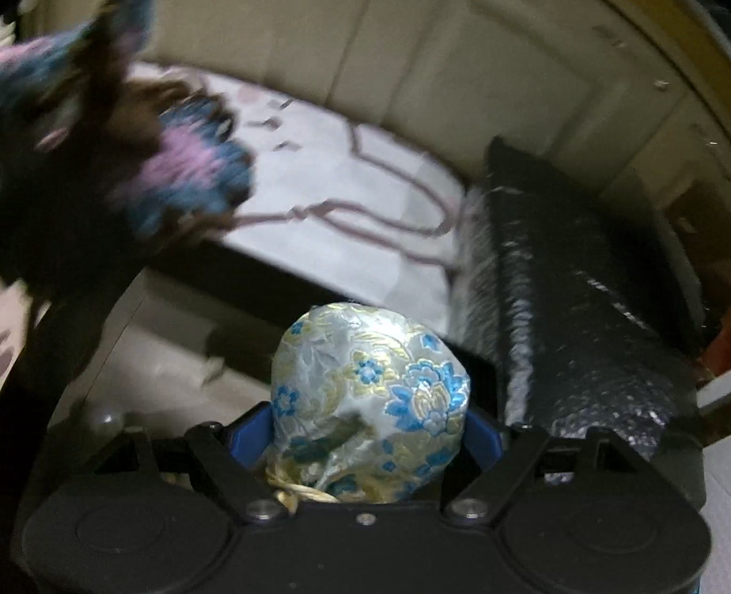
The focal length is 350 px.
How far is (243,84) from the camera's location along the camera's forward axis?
1.191 ft

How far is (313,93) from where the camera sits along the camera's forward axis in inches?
15.22

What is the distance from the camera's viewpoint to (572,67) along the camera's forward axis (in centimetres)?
26.0

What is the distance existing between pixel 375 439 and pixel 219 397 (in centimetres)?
9.9

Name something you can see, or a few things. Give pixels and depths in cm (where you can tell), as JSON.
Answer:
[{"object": "brocade pouch", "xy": [369, 404], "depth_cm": 10.2}, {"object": "dark-edged box", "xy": [362, 205]}]

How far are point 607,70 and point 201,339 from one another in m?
0.436

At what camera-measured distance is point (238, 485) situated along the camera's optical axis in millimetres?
59

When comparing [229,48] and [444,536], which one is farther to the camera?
[229,48]

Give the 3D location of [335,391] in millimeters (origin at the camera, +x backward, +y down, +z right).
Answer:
(-105, 29, -9)

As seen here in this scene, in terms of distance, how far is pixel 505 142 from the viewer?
31.9 cm

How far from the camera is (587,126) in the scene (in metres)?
0.298

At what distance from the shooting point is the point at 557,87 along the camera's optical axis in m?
0.284

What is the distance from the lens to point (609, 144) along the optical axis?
0.980 ft

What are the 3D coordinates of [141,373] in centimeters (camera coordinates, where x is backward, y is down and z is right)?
(-14.9, 3.7, -11.4)

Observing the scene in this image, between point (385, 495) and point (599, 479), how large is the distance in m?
0.069

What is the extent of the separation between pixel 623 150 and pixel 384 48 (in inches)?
11.62

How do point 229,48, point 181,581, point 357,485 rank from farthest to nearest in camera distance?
1. point 229,48
2. point 357,485
3. point 181,581

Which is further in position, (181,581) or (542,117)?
(542,117)
